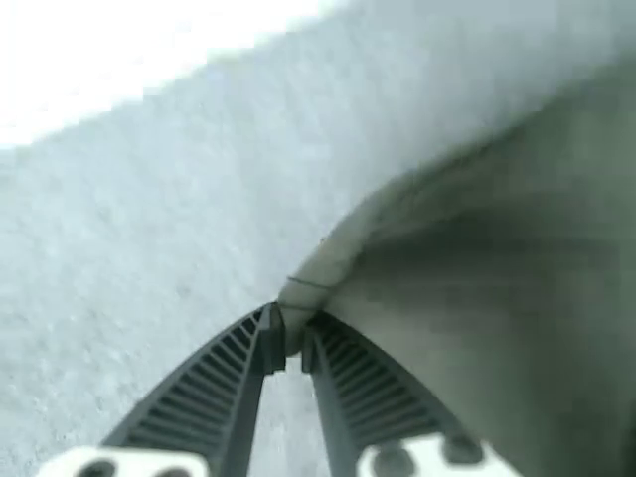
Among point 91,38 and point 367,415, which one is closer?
point 367,415

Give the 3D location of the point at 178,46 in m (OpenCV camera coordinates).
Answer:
(-0.119, -0.166, 0.387)

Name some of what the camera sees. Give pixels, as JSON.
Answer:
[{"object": "olive shirt", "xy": [477, 298]}]

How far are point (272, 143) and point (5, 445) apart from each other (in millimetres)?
329

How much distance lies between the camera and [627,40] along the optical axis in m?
0.299

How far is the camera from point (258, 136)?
358 millimetres

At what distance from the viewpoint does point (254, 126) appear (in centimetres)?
36.1

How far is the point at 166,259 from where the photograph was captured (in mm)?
361

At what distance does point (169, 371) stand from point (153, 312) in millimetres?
47

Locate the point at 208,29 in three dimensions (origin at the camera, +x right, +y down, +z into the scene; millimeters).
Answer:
(-91, -177, 379)

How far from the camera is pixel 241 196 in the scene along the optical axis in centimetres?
35.3

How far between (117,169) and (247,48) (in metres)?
0.152

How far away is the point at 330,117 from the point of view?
0.345 metres

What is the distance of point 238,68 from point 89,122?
0.482ft

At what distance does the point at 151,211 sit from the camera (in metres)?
0.372

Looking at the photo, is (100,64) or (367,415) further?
(100,64)

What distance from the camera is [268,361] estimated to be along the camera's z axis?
0.388 feet

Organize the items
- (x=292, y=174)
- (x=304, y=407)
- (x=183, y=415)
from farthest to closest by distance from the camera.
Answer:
(x=292, y=174)
(x=304, y=407)
(x=183, y=415)
